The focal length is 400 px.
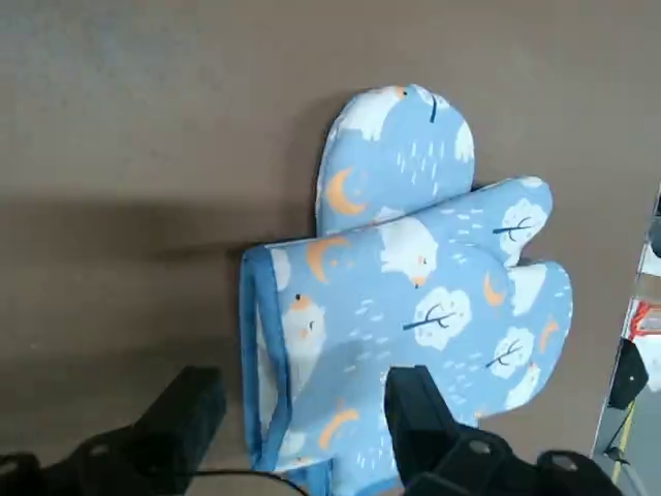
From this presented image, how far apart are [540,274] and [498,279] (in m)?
0.051

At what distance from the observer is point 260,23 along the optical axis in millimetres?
191

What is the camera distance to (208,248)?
20.2 centimetres

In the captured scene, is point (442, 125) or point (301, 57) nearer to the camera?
point (301, 57)

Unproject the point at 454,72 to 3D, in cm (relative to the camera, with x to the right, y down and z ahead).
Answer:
(7.6, -11.3, 25.0)

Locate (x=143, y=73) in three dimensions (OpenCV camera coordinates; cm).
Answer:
(-8.3, -7.8, 17.3)

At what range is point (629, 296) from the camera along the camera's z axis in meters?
0.407

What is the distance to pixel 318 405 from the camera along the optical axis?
0.196 meters

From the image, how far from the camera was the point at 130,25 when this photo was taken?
168mm

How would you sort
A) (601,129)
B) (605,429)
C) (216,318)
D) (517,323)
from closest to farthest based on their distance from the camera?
(216,318) → (517,323) → (601,129) → (605,429)

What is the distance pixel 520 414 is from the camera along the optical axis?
0.362 m

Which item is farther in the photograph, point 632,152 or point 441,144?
point 632,152

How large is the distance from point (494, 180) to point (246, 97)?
0.183 metres

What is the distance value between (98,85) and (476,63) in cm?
21.7

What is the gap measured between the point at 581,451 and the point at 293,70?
18.97 inches

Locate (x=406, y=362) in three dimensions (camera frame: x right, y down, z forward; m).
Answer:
(0.040, 0.061, 0.222)

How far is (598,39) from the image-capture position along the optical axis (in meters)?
0.305

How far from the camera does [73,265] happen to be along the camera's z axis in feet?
0.579

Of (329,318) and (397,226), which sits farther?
(397,226)

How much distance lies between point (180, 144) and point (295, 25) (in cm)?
8.4

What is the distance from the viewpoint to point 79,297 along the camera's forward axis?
0.591 ft

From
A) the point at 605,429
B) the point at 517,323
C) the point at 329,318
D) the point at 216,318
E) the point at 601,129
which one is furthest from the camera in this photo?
the point at 605,429

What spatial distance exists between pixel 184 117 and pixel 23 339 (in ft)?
0.398
